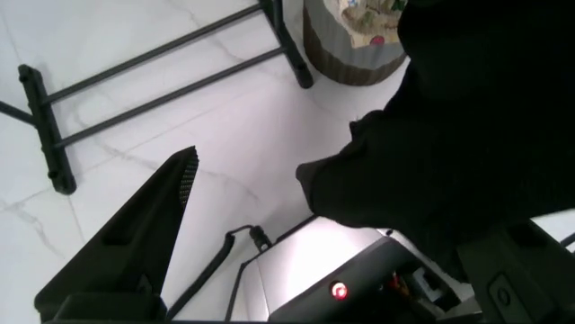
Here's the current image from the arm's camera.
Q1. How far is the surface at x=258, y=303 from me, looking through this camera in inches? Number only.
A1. 18.9

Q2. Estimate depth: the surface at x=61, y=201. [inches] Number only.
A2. 30.0

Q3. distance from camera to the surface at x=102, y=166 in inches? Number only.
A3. 31.0

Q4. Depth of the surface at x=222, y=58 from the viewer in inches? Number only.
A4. 34.5

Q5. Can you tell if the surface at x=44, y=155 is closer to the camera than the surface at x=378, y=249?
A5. No.

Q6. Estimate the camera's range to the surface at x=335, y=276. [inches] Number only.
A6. 19.6

